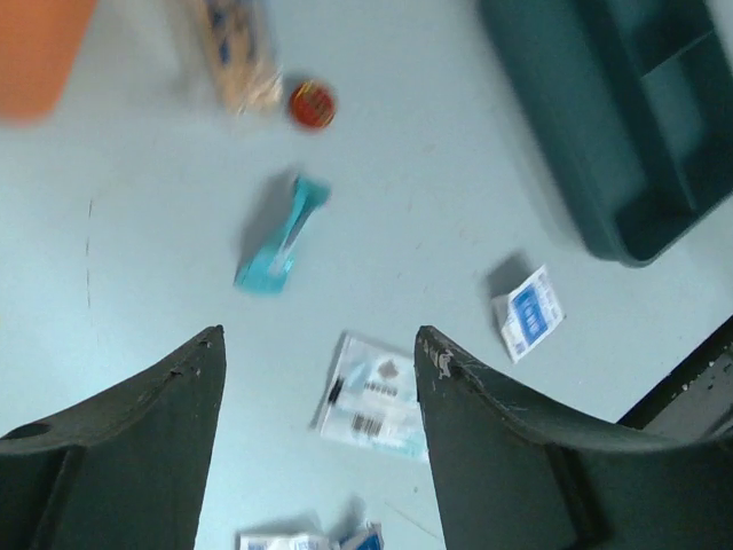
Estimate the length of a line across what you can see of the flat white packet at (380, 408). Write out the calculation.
True size ≈ 6.0 cm
Edge pixels: (367, 448), (399, 351)
Size in pixels = √((399 - 367)² + (448 - 351)²) = 102 px
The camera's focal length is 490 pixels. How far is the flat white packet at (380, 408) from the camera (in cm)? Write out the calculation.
Depth = focal length · true size / size in pixels = 490 · 6.0 / 102 = 28.8 cm
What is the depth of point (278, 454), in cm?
27.8
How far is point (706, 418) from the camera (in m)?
0.38
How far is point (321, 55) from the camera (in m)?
0.28
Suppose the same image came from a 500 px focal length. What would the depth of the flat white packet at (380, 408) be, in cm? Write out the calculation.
Depth = focal length · true size / size in pixels = 500 · 6.0 / 102 = 29.4 cm
